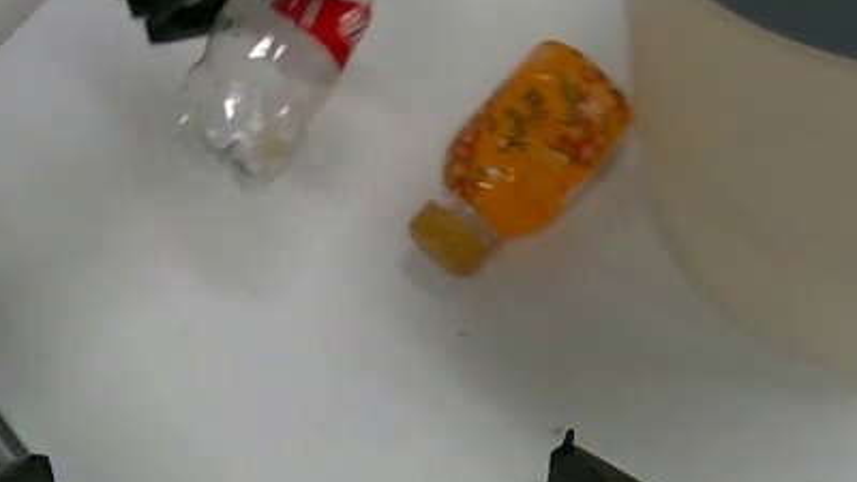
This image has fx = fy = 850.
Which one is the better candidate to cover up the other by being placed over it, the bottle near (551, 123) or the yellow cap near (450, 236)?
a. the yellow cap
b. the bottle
b. the bottle
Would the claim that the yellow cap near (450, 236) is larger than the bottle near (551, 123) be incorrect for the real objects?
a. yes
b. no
a. yes
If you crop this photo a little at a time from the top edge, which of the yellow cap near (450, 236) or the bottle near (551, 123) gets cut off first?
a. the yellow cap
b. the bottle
b. the bottle
